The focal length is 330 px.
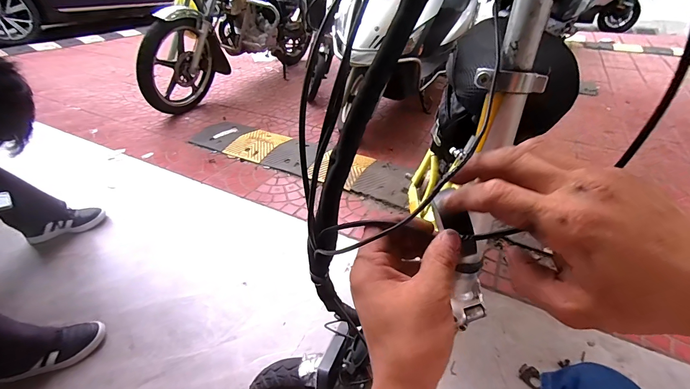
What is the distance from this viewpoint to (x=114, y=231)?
1312 mm

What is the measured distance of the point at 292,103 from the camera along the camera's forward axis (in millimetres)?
2186

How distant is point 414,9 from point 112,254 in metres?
1.393

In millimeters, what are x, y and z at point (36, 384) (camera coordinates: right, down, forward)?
(-802, 494, 858)

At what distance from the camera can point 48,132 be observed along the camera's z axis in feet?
6.077

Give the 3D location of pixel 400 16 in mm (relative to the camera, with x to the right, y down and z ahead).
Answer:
(46, -147, 273)

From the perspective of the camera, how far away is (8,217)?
3.773ft

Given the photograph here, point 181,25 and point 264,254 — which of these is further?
point 181,25

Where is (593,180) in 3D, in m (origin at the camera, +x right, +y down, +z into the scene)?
(0.154, -0.008, 0.205)

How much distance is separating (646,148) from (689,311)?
182.4 centimetres

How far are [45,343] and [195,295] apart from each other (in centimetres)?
37.0

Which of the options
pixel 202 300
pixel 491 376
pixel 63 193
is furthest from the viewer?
pixel 63 193

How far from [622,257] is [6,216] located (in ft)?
5.382

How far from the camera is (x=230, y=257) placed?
1189 mm

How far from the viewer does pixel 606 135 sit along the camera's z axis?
184.8 centimetres

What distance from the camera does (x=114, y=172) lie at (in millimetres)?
1523

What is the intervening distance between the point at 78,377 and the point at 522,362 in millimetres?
1163

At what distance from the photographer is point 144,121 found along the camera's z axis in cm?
203.4

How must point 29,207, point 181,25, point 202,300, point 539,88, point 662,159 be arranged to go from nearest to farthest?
1. point 539,88
2. point 202,300
3. point 29,207
4. point 662,159
5. point 181,25

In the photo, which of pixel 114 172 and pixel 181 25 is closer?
pixel 114 172

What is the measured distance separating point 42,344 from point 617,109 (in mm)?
2945

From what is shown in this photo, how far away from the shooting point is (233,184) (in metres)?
1.475

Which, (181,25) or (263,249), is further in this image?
(181,25)
